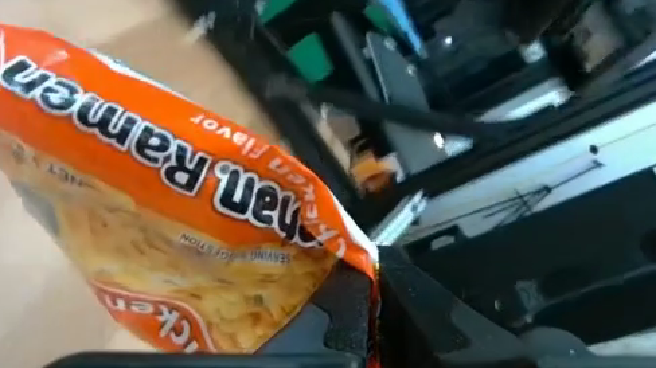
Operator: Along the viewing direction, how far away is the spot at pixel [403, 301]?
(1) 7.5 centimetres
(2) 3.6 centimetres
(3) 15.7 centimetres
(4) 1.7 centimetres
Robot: (1) 7.5 centimetres
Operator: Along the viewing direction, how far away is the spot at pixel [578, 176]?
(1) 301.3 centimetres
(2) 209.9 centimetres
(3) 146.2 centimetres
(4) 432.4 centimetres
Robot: (1) 301.3 centimetres
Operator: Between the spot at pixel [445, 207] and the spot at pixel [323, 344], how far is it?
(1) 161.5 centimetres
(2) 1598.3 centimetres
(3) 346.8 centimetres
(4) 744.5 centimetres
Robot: (3) 346.8 centimetres
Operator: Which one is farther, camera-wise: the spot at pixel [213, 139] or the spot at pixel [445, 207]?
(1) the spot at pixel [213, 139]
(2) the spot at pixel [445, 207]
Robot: (2) the spot at pixel [445, 207]
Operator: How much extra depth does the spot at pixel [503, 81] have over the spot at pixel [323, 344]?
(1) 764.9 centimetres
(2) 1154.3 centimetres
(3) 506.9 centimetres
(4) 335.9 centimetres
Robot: (4) 335.9 centimetres
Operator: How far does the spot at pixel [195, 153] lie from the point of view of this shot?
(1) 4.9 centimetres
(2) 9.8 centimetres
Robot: (2) 9.8 centimetres
